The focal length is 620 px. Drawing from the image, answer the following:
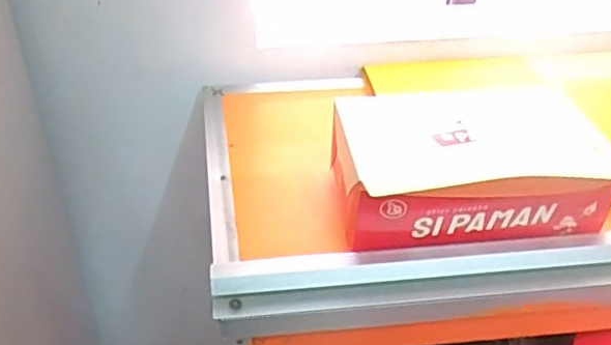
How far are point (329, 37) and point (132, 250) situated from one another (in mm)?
369

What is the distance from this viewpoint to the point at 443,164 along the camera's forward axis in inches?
15.58

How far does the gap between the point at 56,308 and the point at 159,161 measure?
0.233 m

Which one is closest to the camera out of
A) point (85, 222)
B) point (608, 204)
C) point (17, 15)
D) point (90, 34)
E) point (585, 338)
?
point (608, 204)

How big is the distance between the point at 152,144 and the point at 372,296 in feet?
1.310

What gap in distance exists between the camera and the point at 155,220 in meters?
0.744

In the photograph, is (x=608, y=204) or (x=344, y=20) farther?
(x=344, y=20)

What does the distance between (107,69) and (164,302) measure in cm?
36.1

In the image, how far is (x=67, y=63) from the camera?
0.618m

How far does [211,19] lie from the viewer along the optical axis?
69.7 cm

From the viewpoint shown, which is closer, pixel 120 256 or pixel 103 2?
pixel 103 2

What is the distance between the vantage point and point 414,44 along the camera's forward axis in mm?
650

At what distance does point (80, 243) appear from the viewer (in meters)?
0.749

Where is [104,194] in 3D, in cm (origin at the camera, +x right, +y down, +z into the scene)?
(-24.1, 2.6, 72.7)

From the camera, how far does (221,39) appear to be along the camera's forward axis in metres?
0.708

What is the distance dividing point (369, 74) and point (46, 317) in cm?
49.1

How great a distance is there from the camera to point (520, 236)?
426 millimetres

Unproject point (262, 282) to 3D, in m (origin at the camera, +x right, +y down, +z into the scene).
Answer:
(-0.028, 0.072, 0.404)

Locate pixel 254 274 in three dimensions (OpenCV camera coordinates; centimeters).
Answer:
(-3.4, 6.7, 40.4)

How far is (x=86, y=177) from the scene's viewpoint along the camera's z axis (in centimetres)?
69.9

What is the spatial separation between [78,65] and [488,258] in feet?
1.450

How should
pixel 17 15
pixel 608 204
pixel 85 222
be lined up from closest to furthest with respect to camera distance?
1. pixel 608 204
2. pixel 17 15
3. pixel 85 222
